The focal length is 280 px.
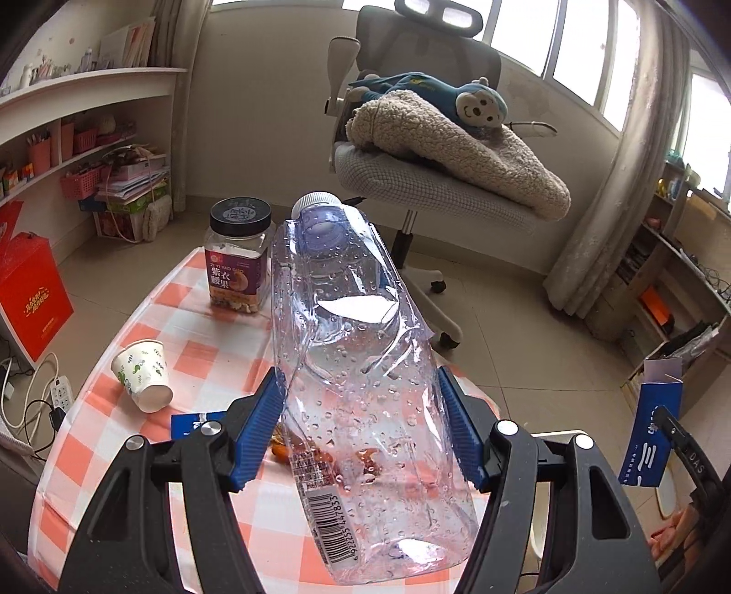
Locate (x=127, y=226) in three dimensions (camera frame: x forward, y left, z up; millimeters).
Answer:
(887, 1017, 334)

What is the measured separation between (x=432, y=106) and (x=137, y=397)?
66.6cm

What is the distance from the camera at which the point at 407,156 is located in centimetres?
46.6

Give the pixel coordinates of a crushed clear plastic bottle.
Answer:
(357,365)

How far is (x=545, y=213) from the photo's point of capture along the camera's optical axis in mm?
553

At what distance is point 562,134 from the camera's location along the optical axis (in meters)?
0.920

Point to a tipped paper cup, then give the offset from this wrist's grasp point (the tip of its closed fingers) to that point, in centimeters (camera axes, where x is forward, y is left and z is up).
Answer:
[141,376], offset (12.4, 26.2, -5.4)

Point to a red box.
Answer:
(27, 297)

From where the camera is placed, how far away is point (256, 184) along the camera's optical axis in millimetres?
1168

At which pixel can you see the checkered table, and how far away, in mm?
[219, 357], 367 mm

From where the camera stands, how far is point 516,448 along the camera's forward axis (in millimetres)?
62

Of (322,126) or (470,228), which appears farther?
(470,228)

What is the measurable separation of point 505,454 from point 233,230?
38.2 cm

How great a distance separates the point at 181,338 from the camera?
0.370m

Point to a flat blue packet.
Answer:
(197, 422)

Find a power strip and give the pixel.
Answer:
(60, 392)

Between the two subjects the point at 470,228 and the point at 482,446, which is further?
the point at 470,228

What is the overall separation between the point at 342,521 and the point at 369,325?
7.9cm

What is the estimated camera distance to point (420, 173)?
1.499ft

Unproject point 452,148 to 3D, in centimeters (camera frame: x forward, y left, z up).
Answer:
(42.8, -16.4, 27.4)

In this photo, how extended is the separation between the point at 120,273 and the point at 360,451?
1161 mm

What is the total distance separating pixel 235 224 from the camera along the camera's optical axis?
0.342 m

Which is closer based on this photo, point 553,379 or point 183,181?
point 553,379
